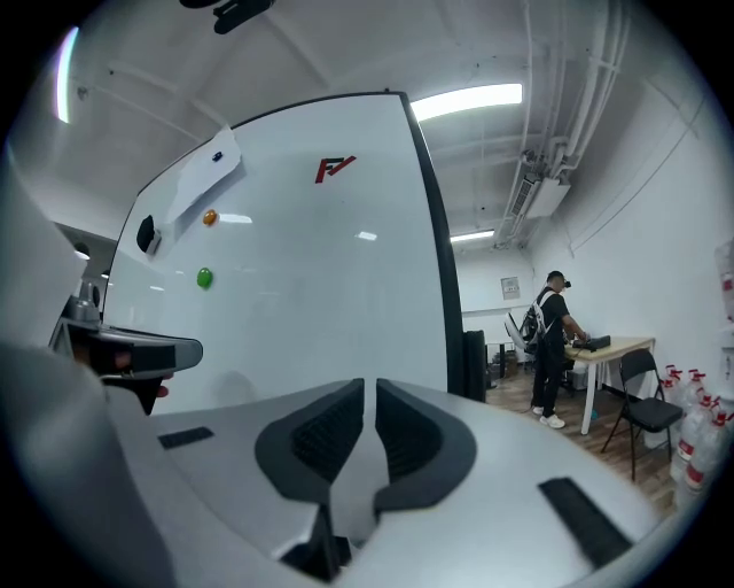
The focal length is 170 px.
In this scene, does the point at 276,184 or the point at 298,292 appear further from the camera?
the point at 276,184

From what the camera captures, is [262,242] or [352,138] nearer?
[262,242]

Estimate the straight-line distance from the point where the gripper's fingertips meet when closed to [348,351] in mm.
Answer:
74

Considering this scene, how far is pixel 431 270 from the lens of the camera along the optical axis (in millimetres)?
192

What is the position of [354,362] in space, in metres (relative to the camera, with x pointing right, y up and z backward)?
(-0.016, -0.073, -0.175)

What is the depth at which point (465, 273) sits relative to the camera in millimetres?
4172

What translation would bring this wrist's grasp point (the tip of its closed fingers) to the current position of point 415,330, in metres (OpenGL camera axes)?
(0.055, 0.014, -0.073)

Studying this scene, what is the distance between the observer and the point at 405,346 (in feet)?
0.579

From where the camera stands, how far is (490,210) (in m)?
3.138

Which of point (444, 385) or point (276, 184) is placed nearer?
point (444, 385)

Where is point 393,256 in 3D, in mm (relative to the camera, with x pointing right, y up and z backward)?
(28, 43, -198)

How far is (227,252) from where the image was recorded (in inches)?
8.46

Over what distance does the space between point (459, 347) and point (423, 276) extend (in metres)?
0.087

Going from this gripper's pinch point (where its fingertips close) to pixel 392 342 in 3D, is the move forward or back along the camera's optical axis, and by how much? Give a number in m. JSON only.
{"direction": "forward", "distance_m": 0.071}

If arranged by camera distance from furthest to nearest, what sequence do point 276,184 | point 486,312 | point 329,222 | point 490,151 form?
point 486,312, point 490,151, point 276,184, point 329,222

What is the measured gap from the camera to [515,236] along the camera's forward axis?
3.498m

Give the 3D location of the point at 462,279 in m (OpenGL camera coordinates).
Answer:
(2.396, 0.362, -4.171)

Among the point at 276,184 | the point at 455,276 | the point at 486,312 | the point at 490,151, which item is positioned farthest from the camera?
the point at 486,312

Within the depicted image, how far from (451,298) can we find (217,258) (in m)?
0.332

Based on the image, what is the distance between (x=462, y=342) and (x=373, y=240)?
15.4cm

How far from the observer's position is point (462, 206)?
315.7cm

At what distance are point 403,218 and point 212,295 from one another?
0.288 m

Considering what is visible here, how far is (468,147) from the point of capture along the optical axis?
1840mm

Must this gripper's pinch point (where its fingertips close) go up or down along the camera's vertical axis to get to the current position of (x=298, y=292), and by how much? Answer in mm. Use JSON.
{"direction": "up", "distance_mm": 55}

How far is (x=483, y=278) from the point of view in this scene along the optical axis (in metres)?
4.054

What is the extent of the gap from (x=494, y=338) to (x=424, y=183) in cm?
476.5

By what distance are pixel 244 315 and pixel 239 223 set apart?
15.0 cm
